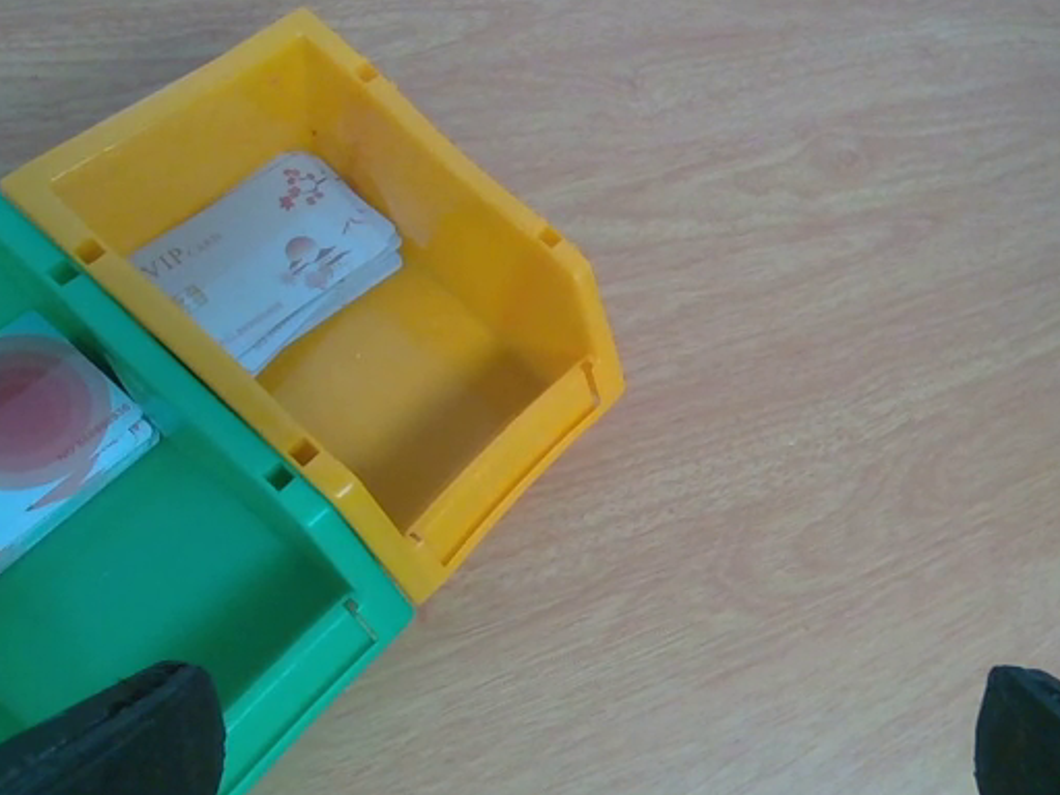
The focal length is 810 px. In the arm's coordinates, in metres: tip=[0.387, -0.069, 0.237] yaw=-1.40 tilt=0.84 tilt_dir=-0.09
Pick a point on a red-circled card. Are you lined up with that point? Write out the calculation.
Red-circled card: pixel (19, 439)
Going straight down, the gripper lands at: (428, 713)
Offset right in the image ≈ -0.142 m
Offset up in the image ≈ 0.081 m
Image right, in the arm's axes = (cos(yaw), sin(yaw)) = (cos(-1.40), sin(-1.40)) = (0.170, -0.985)
Image up, in the arm's axes = (-sin(yaw), cos(yaw)) = (0.985, 0.170)
Move = offset right · image right + offset up · image up = -0.142 · (0.170, -0.985) + 0.081 · (0.985, 0.170) = (0.056, 0.154) m
Goal = tip + move = (0.387, -0.069) + (0.056, 0.154) = (0.443, 0.085) m
Distance to move = √(0.056² + 0.154²) = 0.164 m
Lined up (within 0.02 m)? 0.164 ≥ 0.02, so no
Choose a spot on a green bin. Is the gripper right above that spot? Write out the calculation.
Green bin: pixel (187, 576)
Going straight down, the gripper lands at: (428, 713)
Offset right in the image ≈ -0.090 m
Offset up in the image ≈ 0.045 m
Image right, in the arm's axes = (cos(yaw), sin(yaw)) = (cos(-1.40), sin(-1.40)) = (0.170, -0.985)
Image up, in the arm's axes = (-sin(yaw), cos(yaw)) = (0.985, 0.170)
Move = offset right · image right + offset up · image up = -0.090 · (0.170, -0.985) + 0.045 · (0.985, 0.170) = (0.029, 0.096) m
Goal = tip + move = (0.387, -0.069) + (0.029, 0.096) = (0.416, 0.027) m
Distance to move = √(0.029² + 0.096²) = 0.100 m
Lined up (within 0.02 m)? 0.100 ≥ 0.02, so no
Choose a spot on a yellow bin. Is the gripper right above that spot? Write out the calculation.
Yellow bin: pixel (560, 243)
Going straight down, the gripper lands at: (428, 713)
Offset right in the image ≈ 0.026 m
Offset up in the image ≈ 0.157 m
Image right, in the arm's axes = (cos(yaw), sin(yaw)) = (cos(-1.40), sin(-1.40)) = (0.170, -0.985)
Image up, in the arm's axes = (-sin(yaw), cos(yaw)) = (0.985, 0.170)
Move = offset right · image right + offset up · image up = 0.026 · (0.170, -0.985) + 0.157 · (0.985, 0.170) = (0.159, 0.001) m
Goal = tip + move = (0.387, -0.069) + (0.159, 0.001) = (0.546, -0.068) m
Distance to move = √(0.159² + 0.001²) = 0.159 m
Lined up (within 0.02 m)? 0.159 ≥ 0.02, so no
